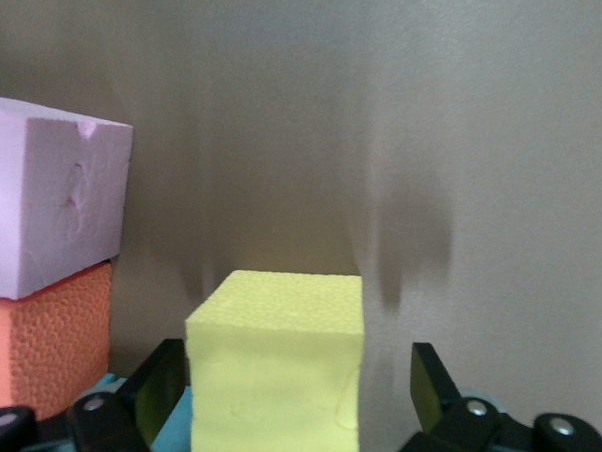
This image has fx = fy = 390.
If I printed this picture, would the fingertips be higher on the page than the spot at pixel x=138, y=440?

yes

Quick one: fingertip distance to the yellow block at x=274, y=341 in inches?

roughly 1.9 inches

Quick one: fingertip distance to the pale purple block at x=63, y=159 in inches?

roughly 4.7 inches

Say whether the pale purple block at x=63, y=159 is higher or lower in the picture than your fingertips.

higher

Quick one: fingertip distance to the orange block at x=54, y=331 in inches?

roughly 3.9 inches

